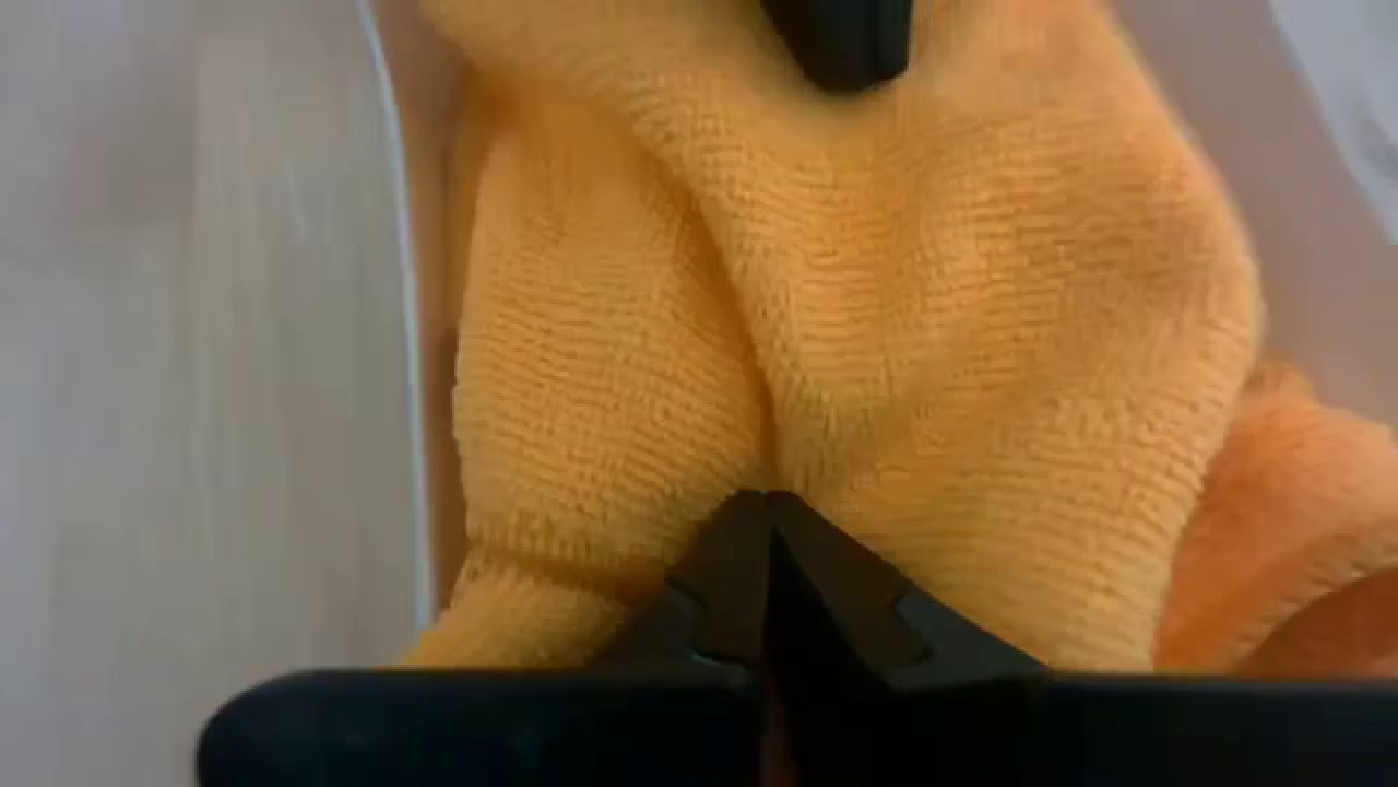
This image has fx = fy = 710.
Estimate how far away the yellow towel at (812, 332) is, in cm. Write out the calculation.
Physical span ≈ 10.8 cm
Endpoints: (461, 330), (1257, 335)
Span in the image = √((1257 - 461)² + (335 - 330)²) = 796 px
Distance = focal length · physical span / span in the image = 710 · 10.8 / 796 = 9.6 cm
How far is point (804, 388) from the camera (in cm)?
9.6
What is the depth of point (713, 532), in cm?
8.9
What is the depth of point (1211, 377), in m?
0.09
